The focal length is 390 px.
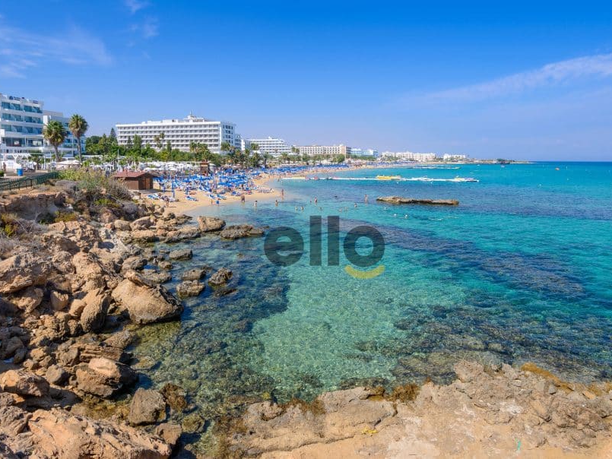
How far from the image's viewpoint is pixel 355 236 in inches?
1234

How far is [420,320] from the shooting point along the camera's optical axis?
1509 cm

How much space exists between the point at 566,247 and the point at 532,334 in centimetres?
1747

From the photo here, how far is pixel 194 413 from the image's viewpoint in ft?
32.0

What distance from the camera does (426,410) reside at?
9494 millimetres

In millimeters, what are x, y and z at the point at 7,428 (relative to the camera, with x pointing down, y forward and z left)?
(3523, 7086, 5270)

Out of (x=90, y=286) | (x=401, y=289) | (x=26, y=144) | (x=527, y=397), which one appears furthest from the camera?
(x=26, y=144)

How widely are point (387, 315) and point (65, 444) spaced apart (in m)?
11.5

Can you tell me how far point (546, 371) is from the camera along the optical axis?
1125 centimetres

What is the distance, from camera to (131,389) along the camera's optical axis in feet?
35.0

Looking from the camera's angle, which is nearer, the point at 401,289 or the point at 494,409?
the point at 494,409

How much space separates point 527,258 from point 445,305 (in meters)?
11.0

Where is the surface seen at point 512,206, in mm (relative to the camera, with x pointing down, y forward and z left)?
(-3093, 51222, -27713)

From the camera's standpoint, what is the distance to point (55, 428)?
23.4ft

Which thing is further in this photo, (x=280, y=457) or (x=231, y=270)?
(x=231, y=270)

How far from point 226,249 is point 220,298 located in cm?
903

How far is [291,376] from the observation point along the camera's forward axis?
11.4m

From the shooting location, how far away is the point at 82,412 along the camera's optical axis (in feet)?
31.4

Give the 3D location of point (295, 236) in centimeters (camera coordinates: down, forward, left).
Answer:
(57, 3064, 81)

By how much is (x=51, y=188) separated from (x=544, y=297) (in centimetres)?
3205

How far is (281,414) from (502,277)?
15.5 meters

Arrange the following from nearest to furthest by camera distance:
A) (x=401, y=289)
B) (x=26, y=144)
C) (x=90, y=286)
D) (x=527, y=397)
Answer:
1. (x=527, y=397)
2. (x=90, y=286)
3. (x=401, y=289)
4. (x=26, y=144)

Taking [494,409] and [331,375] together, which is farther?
[331,375]
